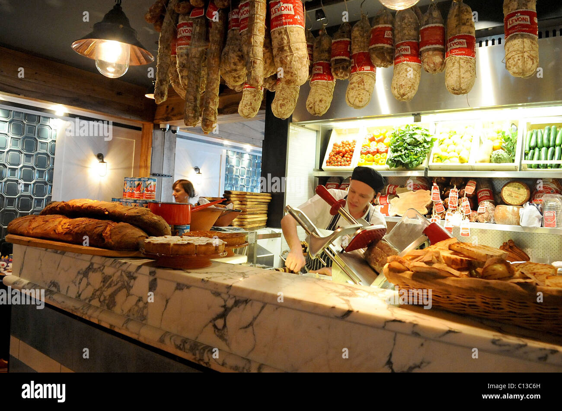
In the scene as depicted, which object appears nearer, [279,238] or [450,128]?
[450,128]

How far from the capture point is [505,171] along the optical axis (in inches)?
130

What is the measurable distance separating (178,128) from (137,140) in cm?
88

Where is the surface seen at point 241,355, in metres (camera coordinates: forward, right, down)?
(1.17, -0.13, 0.48)

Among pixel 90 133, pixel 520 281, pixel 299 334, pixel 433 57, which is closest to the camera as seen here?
pixel 520 281

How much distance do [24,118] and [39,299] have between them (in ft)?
17.9

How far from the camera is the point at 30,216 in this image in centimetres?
214

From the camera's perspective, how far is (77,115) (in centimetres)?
665

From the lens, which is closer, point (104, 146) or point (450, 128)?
point (450, 128)

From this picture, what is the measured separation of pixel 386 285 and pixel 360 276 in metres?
0.21

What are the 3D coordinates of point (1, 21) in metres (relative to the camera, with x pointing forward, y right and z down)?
(4.57, -3.50, -2.31)

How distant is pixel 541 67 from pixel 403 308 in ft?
10.1

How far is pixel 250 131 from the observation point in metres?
9.83

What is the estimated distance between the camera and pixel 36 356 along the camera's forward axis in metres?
1.81

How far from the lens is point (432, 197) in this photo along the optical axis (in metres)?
3.74

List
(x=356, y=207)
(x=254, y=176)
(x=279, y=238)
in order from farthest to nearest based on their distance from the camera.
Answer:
1. (x=254, y=176)
2. (x=279, y=238)
3. (x=356, y=207)

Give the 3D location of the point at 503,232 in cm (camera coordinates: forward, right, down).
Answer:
(341, 209, 25)

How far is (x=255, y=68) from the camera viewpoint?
1331 mm

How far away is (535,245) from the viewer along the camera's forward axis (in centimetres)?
332

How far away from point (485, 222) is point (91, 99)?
6506 mm

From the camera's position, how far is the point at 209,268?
1.50 m

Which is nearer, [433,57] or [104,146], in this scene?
[433,57]
